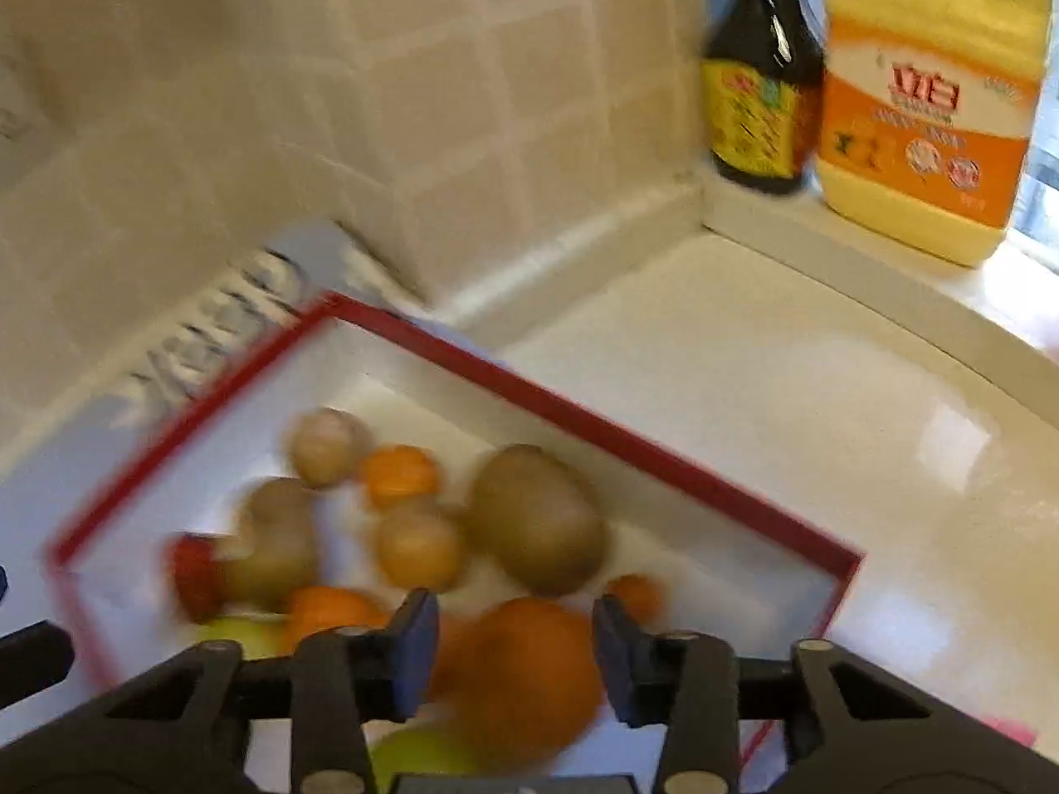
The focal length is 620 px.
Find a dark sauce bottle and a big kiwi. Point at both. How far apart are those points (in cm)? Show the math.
Dark sauce bottle: at (758, 76), depth ≈ 33.4 cm
Big kiwi: at (535, 522), depth ≈ 23.9 cm
Offset across the image ≈ 31.5 cm
Depth offset = 33.4 − 23.9 = 9.5 cm
Straight-line distance = √(offset across the image² + depth offset²) = √(31.5² + 9.5²) = 32.9 cm
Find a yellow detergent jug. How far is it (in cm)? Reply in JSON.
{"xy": [929, 91], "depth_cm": 25.6}
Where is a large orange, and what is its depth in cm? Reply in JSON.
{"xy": [526, 677], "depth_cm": 19.5}
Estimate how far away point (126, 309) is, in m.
0.405
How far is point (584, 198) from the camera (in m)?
0.388
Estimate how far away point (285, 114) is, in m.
0.361
